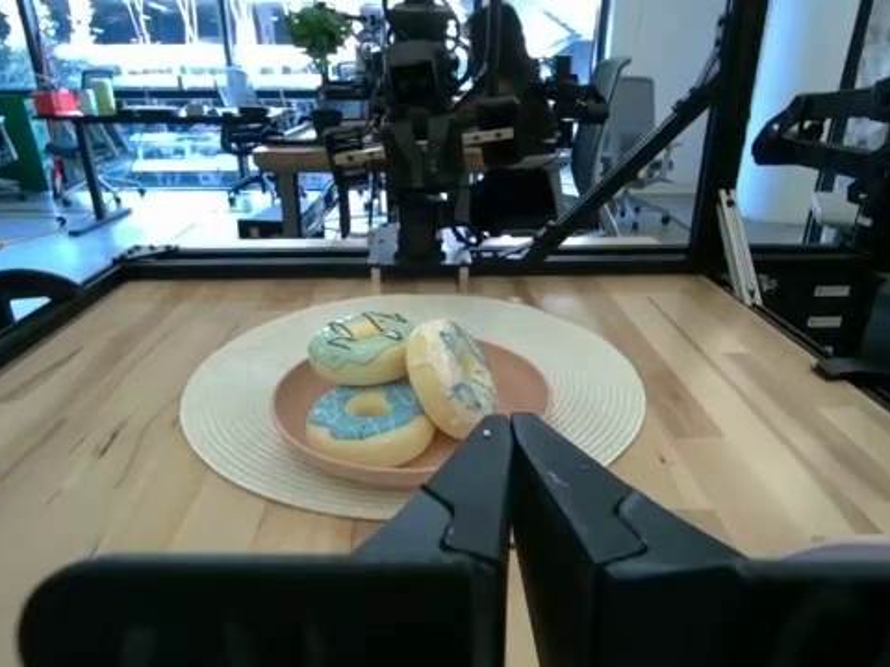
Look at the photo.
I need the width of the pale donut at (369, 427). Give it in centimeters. That'd be about 8 centimeters.
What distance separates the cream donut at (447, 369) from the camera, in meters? The camera is 0.36 meters from the cream donut at (447, 369).
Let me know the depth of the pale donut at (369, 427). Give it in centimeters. The pale donut at (369, 427) sits about 37 centimeters away.
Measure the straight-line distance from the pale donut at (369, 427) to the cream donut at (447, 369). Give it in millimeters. Just about 59 millimeters.
